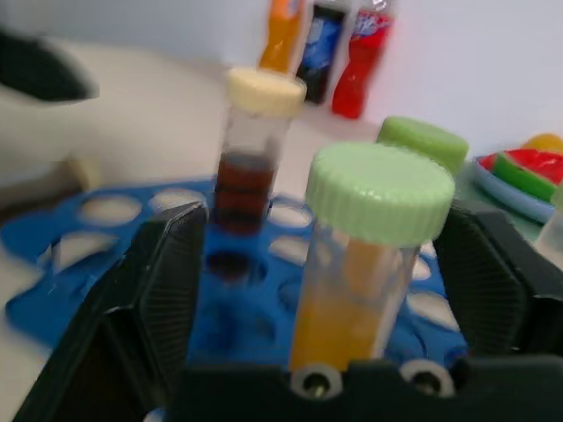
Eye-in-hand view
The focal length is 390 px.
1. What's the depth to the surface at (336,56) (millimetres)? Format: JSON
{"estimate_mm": 687}
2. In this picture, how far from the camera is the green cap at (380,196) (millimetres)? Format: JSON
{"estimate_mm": 78}
